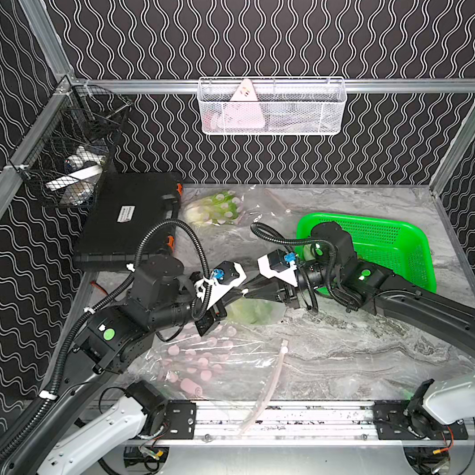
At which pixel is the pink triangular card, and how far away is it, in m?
(244, 110), 0.882 m
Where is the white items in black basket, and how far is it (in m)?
(83, 169), 0.765 m
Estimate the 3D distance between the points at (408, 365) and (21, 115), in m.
1.11
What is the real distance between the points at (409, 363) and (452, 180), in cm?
67.9
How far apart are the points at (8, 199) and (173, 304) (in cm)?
43.4
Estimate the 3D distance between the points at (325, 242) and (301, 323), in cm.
40.4
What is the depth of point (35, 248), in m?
0.82
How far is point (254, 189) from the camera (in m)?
1.18
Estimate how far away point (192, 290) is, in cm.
59.1
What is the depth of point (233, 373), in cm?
83.2
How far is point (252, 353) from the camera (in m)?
0.84
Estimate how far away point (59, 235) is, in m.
0.92
